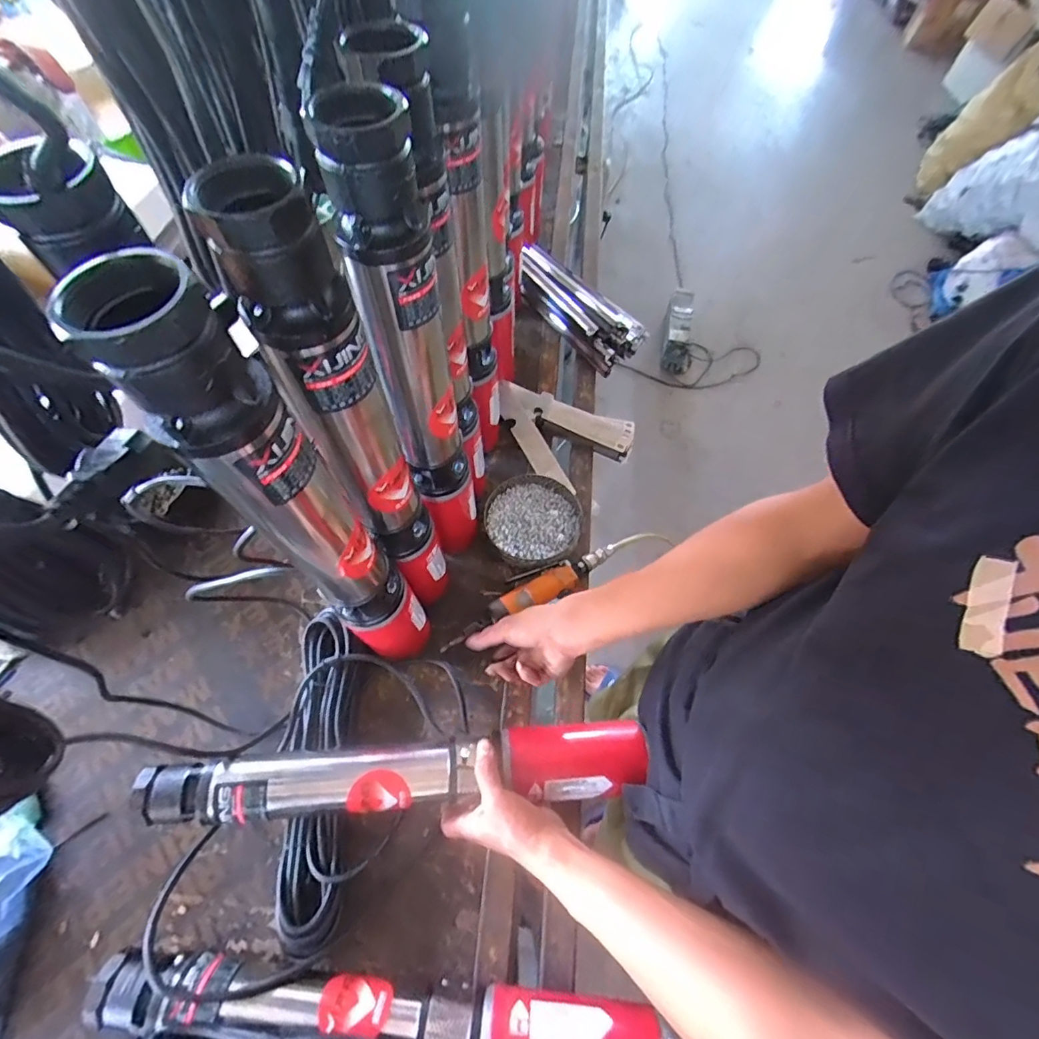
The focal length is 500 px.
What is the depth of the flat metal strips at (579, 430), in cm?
78.9
